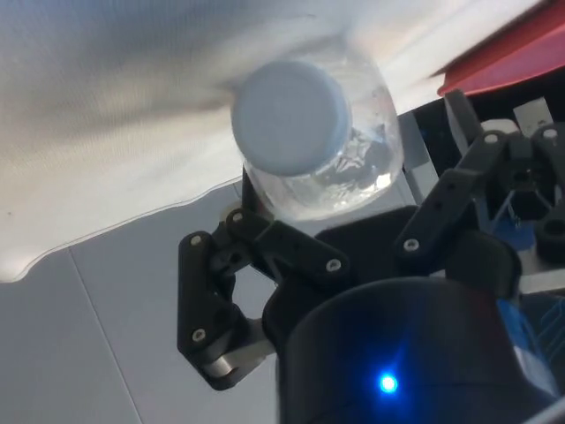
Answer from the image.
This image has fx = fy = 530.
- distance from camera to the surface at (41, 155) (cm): 20.8
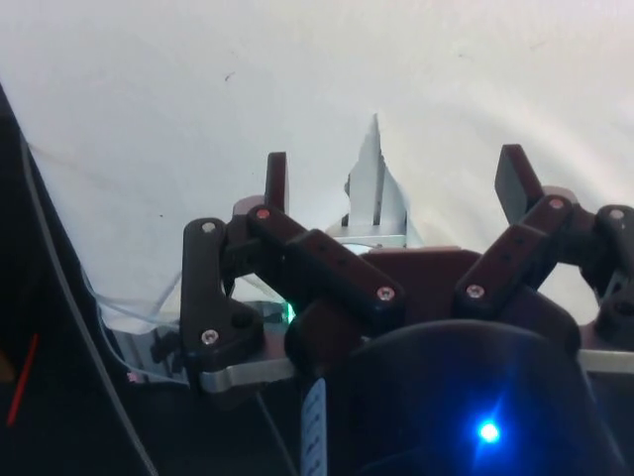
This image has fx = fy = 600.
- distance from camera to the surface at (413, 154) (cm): 67.3
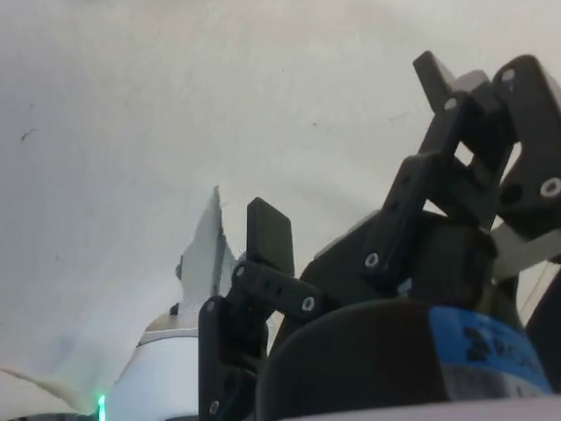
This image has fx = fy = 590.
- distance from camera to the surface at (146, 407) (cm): 56.4
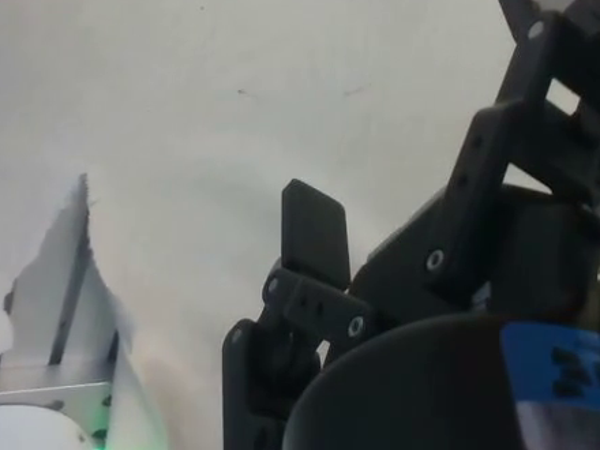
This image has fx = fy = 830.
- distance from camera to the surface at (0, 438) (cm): 54.2
